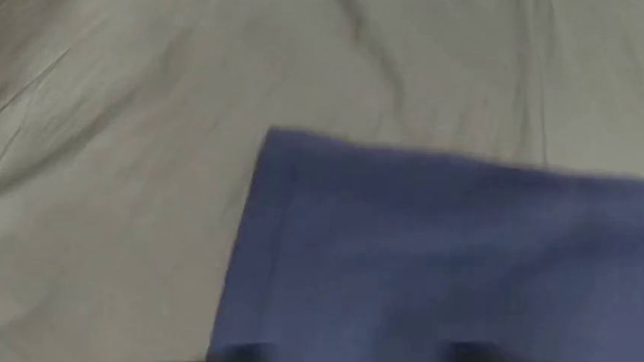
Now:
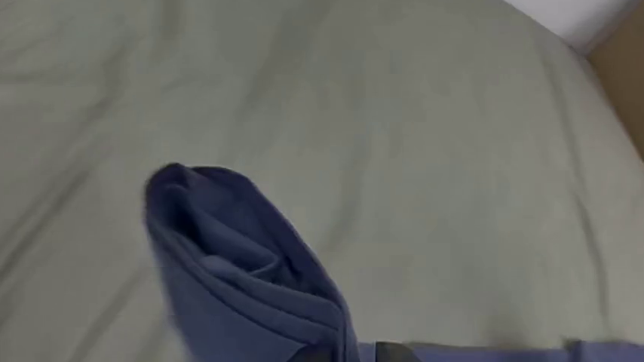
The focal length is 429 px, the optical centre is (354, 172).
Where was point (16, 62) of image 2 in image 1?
[102, 137]
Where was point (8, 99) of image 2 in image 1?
[98, 211]
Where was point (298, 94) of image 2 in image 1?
[573, 102]
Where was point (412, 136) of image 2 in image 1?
out of view
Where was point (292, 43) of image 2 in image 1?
[529, 15]
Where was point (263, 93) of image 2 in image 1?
[526, 112]
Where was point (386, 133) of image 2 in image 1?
out of view
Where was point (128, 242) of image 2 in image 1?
out of view
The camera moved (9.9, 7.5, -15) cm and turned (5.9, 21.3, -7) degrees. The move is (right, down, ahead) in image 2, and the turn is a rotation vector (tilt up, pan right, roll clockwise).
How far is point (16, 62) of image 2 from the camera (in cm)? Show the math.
In image 1: (102, 137)
Lens distortion: too large to triangulate
Estimated depth ≈ 29.2 cm
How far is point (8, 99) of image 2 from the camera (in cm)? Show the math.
In image 1: (98, 211)
Lens distortion: too large to triangulate
Estimated depth ≈ 27.1 cm
